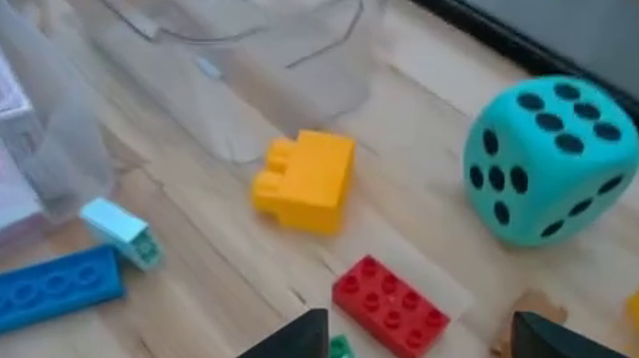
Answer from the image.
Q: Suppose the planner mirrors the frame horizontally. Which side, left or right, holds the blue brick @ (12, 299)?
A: right
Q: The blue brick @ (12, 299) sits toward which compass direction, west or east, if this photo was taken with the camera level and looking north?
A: west
